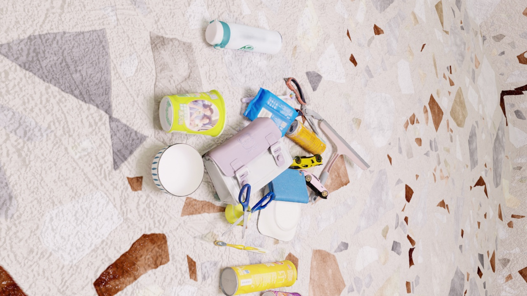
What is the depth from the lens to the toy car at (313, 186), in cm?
114.8
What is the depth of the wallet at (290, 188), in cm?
106.1
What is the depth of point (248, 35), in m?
0.96
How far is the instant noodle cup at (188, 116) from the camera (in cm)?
85.2
